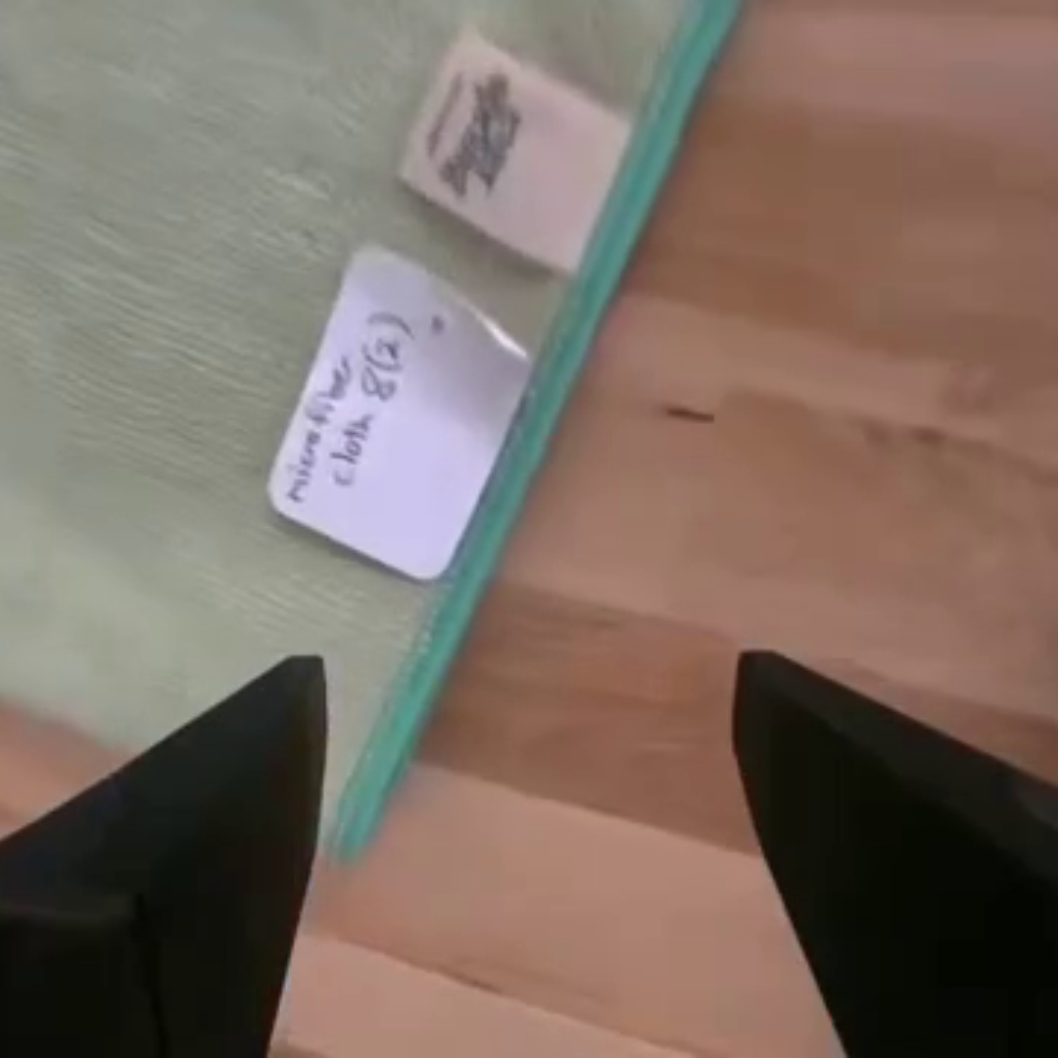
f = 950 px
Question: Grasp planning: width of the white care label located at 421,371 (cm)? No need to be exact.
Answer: around 4 centimeters

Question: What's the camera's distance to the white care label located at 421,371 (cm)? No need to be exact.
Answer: around 17 centimeters

